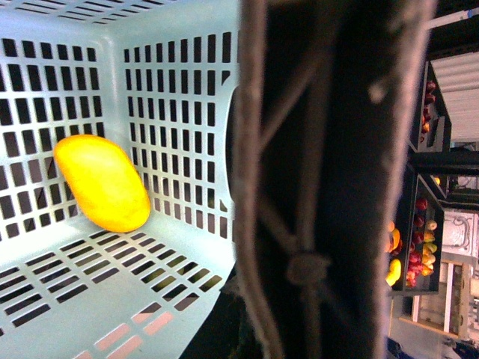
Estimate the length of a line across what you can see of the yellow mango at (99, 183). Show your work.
True size ≈ 5.8 cm
Endpoints: (74, 197), (134, 166)
Size in pixels = √((134 - 74)² + (197 - 166)²) = 68 px
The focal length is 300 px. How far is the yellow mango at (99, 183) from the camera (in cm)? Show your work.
Distance = focal length · true size / size in pixels = 300 · 5.8 / 68 = 25.6 cm
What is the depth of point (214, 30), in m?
0.23
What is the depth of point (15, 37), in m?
0.23
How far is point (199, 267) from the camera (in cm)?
28.4
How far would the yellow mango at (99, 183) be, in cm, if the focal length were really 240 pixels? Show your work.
Distance = focal length · true size / size in pixels = 240 · 5.8 / 68 = 20.5 cm
